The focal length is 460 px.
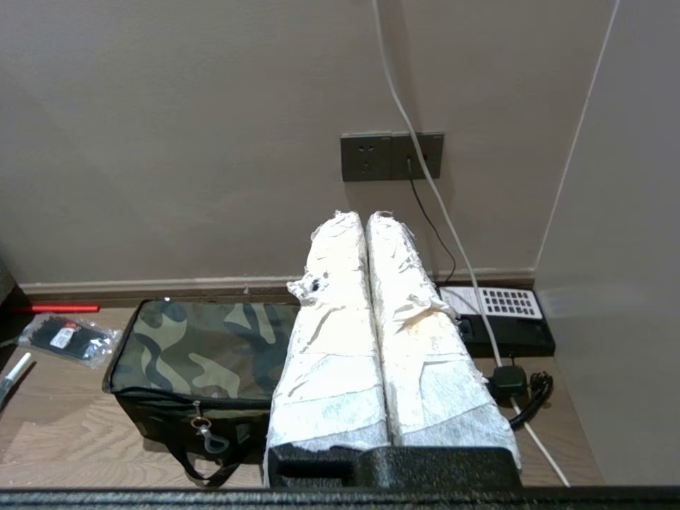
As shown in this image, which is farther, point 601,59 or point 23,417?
point 23,417

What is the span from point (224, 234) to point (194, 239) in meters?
0.067

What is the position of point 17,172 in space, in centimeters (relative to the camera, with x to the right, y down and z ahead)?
(-60.2, -15.4, 82.8)

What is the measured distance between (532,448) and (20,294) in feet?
3.677

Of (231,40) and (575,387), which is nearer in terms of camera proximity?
(231,40)

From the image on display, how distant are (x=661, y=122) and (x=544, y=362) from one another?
0.494 meters

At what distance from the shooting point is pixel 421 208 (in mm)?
886

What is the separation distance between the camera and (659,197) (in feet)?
1.911

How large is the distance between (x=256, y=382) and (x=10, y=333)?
2.233 feet

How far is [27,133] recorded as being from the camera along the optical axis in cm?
77.5

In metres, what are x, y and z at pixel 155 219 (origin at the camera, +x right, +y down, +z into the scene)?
(-0.369, -0.070, 0.901)

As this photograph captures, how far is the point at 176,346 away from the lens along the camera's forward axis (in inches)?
29.32

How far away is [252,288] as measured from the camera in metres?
1.013

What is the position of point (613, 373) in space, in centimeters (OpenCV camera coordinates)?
(41.2, 17.9, 70.1)

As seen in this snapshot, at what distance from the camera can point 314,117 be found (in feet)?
2.490

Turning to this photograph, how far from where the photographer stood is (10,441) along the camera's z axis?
820 mm

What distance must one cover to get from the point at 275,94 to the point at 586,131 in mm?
507

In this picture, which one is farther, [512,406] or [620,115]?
[512,406]

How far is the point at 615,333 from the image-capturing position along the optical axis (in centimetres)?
69.3

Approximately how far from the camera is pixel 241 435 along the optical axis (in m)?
0.720

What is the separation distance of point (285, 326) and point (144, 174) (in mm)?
384
